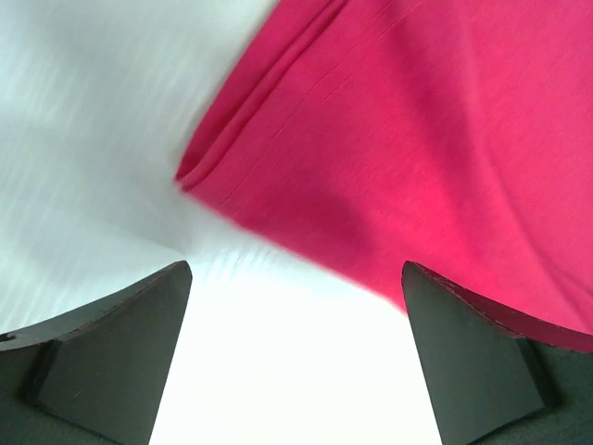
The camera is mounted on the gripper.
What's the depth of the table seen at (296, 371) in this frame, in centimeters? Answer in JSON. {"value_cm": 20.2}
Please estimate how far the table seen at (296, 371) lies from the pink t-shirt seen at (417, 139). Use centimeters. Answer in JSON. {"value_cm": 13.4}
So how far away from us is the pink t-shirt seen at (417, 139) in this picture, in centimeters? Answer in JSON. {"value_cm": 17.3}
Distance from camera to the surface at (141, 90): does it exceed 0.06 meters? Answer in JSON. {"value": true}
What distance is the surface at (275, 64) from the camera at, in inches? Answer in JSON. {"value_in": 5.7}
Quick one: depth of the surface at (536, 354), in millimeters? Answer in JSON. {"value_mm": 67}
